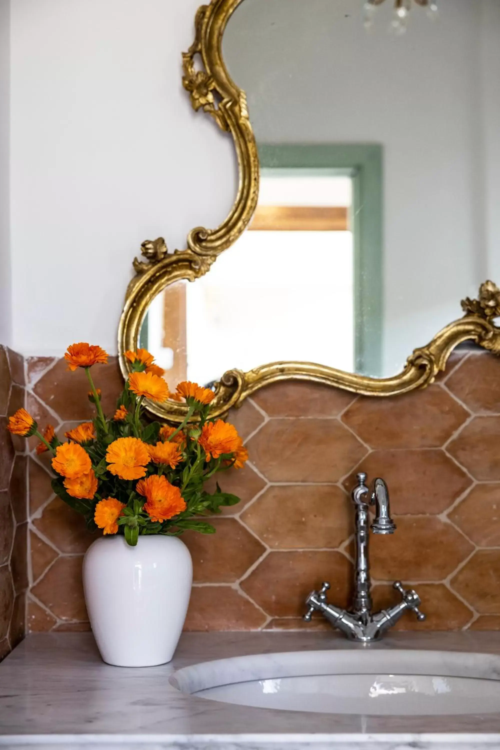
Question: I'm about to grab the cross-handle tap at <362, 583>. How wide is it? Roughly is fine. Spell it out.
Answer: thirteen centimetres

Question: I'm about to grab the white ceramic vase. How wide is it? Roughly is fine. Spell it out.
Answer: eleven centimetres

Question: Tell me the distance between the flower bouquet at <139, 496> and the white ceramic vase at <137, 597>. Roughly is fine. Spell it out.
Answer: eleven centimetres

